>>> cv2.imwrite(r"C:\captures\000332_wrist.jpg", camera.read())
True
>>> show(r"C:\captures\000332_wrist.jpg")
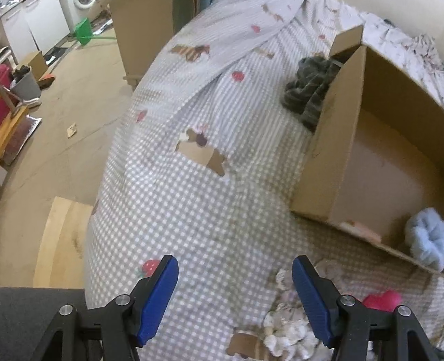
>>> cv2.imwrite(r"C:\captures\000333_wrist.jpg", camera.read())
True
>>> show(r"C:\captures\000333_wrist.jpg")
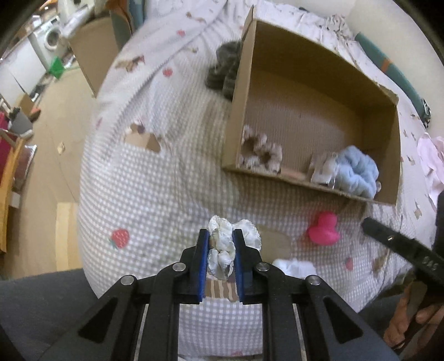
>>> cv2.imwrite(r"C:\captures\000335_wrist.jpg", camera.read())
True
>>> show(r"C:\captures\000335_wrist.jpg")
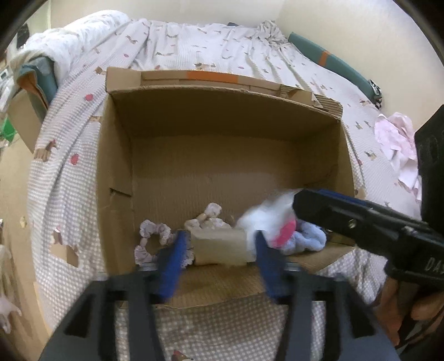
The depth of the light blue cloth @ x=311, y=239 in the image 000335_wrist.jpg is 188 mm.
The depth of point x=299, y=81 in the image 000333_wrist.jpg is 226 mm.
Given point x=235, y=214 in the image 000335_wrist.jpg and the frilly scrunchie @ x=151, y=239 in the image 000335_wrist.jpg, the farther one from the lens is point x=235, y=214 in the image 000335_wrist.jpg.
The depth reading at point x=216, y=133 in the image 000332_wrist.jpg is 244 mm.
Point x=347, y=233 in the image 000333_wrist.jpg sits 215 mm from the camera.
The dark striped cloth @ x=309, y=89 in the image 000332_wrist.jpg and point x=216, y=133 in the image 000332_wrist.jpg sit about 149 mm from each other.
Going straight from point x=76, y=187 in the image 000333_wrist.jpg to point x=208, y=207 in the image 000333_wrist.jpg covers 870 mm.
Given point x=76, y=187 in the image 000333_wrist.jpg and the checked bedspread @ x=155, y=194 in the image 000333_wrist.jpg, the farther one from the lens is point x=76, y=187 in the image 000333_wrist.jpg.
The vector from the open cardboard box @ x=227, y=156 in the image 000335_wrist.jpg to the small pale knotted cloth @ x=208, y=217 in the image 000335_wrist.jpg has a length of 93 mm.
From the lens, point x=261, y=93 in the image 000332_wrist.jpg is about 296 mm away.
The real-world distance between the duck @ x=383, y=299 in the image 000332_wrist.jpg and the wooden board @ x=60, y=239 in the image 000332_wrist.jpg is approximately 764 mm.
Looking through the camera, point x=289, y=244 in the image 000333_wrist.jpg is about 197 mm away.
